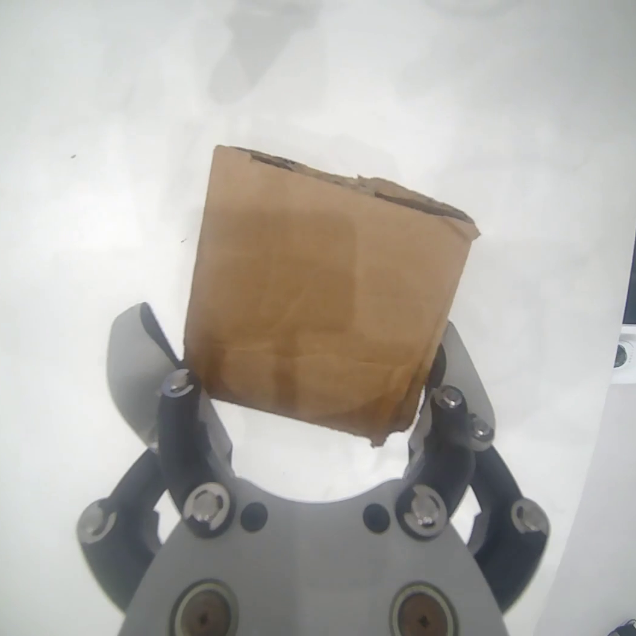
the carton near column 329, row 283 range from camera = 8.8 cm
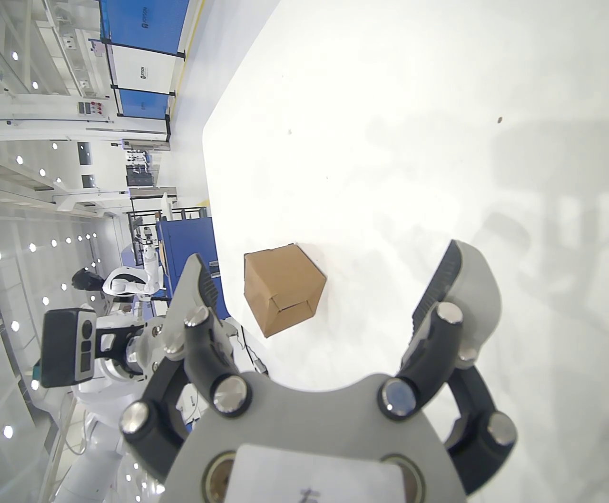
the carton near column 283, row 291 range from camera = 27.0 cm
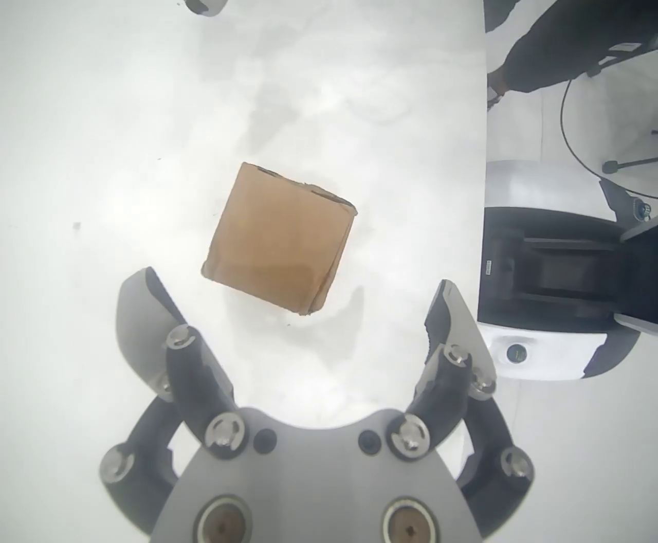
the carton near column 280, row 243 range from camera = 15.9 cm
